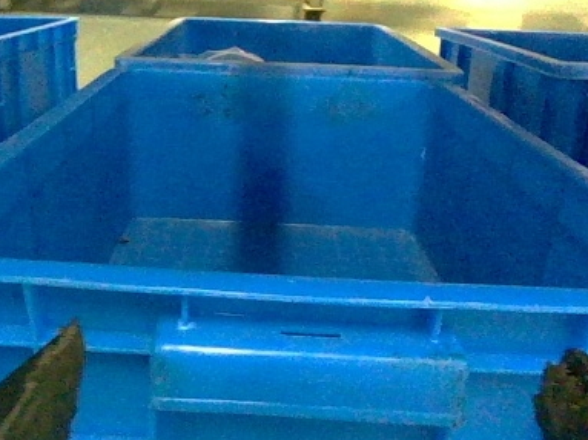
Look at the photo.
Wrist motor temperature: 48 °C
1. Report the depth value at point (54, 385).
approx. 8.8 centimeters
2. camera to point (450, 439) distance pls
approx. 22.4 centimeters
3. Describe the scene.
A large blue plastic bin faces the camera, with more blue bins behind it and to either side. Dark, blurry gripper parts show at the lower left and right edges. The background beyond the bins is a pale yellowish surface.
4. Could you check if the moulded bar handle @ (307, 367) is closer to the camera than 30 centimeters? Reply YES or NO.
YES
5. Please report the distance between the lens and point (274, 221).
approx. 63.5 centimeters
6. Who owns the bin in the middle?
Can't tell from the photo.
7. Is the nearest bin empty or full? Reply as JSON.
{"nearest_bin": "empty"}
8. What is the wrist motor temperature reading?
48 °C
